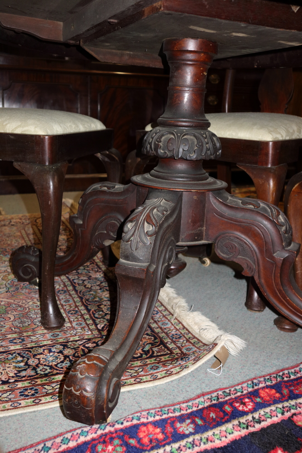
<question>Looking at this photo, what's the depth of the acanthus leaf carving @ [181, 144]? Use cm.</question>
<answer>About 144 centimeters</answer>
<question>the depth at the spot at [185, 74]? Use cm.</question>
<answer>About 145 centimeters</answer>
<question>How far is the acanthus leaf carving @ [181, 144] located from the carved scroll foot @ [133, 307]? Use cm.</question>
<answer>About 37 centimeters</answer>
<question>depth from camera for the carved scroll foot @ [133, 307]
Use cm.</question>
<answer>About 134 centimeters</answer>
